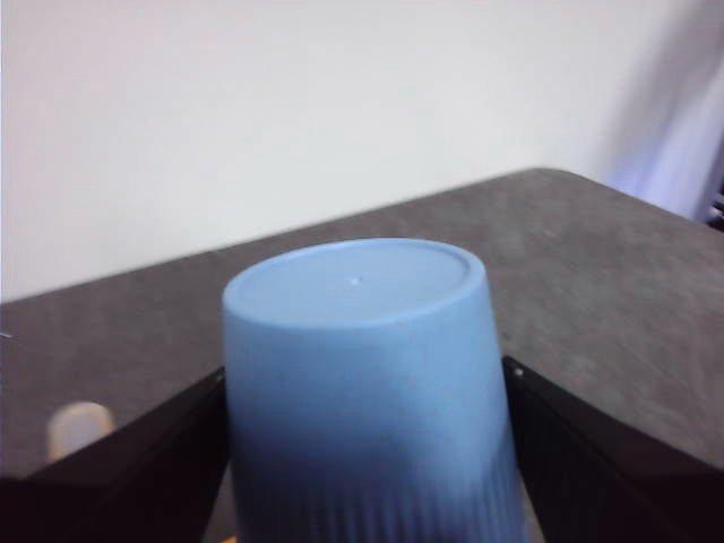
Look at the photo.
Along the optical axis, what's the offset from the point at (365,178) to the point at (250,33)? -0.157 m, approximately.
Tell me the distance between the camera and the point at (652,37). It's about 0.791 m away.
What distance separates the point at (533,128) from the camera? I'd say 0.763 m.
